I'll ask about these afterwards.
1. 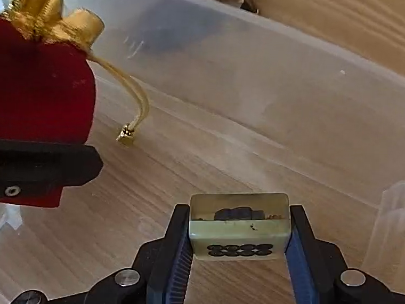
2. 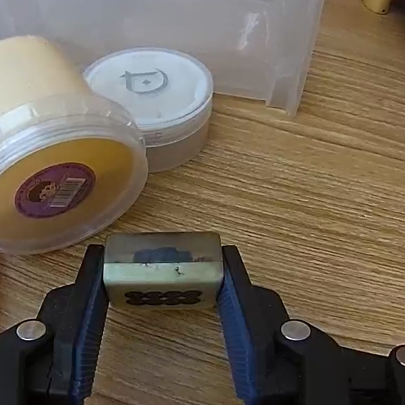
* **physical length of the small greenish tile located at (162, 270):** 3.4 cm
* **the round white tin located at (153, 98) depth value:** 17.3 cm
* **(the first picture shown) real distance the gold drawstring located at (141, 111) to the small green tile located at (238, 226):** 10.2 cm
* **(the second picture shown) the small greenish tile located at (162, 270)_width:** 2.3 cm
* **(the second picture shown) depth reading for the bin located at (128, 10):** 18.8 cm
